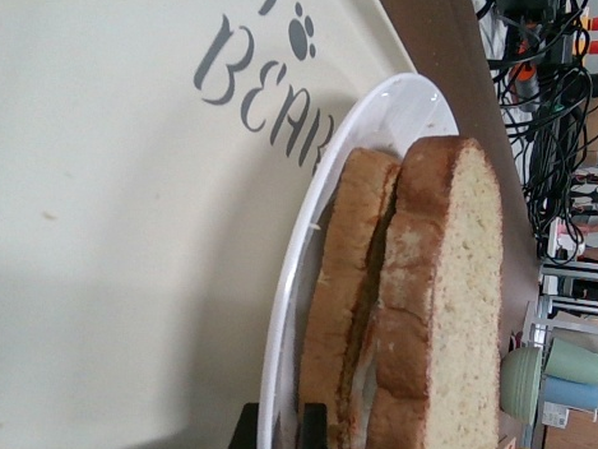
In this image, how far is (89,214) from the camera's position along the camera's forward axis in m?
0.111

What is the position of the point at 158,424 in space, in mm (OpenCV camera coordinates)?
(-38, 54, 132)

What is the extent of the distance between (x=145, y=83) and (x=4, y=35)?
0.033m

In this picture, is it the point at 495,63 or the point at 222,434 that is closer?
the point at 222,434

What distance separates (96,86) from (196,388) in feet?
0.285

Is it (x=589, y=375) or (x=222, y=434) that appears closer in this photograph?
(x=222, y=434)

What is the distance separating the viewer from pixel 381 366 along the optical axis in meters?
0.152

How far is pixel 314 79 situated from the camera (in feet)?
0.622

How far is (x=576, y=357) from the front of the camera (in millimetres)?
960

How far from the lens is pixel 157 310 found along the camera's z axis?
13.0 centimetres

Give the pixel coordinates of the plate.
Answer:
(286, 316)

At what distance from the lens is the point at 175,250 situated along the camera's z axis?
0.134m

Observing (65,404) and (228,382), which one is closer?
(65,404)

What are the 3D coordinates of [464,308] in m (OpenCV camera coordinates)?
(0.062, 0.031, 0.180)

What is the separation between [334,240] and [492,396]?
116 millimetres

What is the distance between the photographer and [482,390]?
0.201m

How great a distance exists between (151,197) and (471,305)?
126 millimetres

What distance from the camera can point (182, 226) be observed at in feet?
0.445
